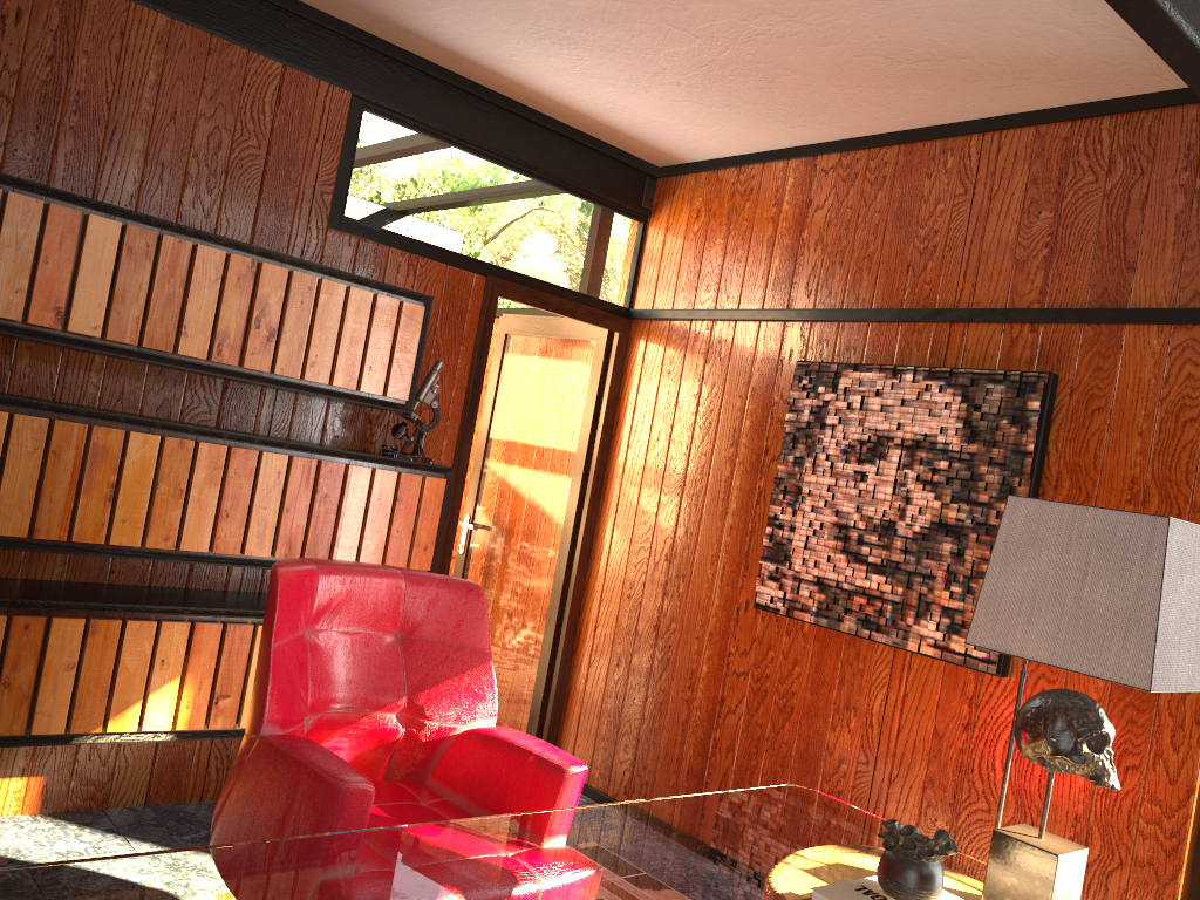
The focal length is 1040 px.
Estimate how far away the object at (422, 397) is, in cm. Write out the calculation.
Opposite edges: (438, 359), (420, 461)
Physical span ≈ 35.2 cm
Span in the image = √((438 − 420)² + (461 − 359)²) = 104 px
Depth = focal length × physical span ÷ span in the image = 1040 × 35.2 ÷ 104 = 352.0 cm
